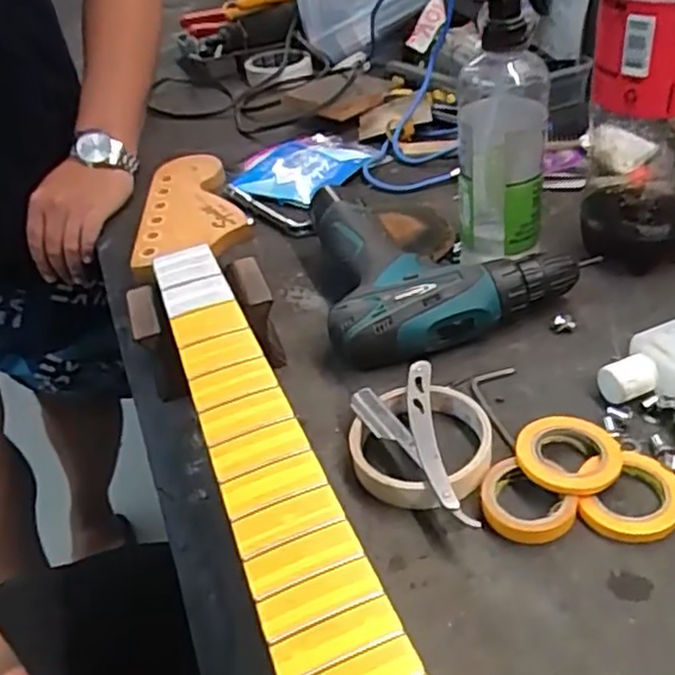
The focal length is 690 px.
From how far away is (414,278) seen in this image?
0.49 m

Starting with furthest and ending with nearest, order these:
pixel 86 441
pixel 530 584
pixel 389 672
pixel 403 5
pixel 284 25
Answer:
pixel 86 441 → pixel 284 25 → pixel 403 5 → pixel 530 584 → pixel 389 672

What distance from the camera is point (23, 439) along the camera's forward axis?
1072 mm

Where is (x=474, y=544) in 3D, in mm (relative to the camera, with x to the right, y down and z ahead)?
(75, 114, 368)

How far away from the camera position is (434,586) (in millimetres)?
352

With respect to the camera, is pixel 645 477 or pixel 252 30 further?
pixel 252 30

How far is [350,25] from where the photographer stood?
3.154 feet

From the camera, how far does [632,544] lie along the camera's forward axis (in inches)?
13.81

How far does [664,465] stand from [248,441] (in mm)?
234

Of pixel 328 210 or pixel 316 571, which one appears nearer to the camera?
pixel 316 571

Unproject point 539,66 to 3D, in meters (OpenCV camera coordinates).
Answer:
(0.144, -0.192, 0.488)

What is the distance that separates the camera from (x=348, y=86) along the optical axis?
33.15 inches

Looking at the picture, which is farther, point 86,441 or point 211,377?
point 86,441

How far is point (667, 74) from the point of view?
1.421 ft

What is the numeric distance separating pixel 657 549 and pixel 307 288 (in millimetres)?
346

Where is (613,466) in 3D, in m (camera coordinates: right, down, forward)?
(0.156, 0.073, 0.375)

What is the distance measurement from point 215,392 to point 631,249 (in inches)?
13.09

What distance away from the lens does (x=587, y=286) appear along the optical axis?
531 mm

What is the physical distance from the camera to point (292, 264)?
0.62 metres

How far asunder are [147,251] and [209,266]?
0.08 m

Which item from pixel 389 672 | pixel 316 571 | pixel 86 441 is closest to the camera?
pixel 389 672

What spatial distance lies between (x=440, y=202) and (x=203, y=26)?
0.69 m

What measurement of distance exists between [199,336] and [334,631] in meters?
0.21
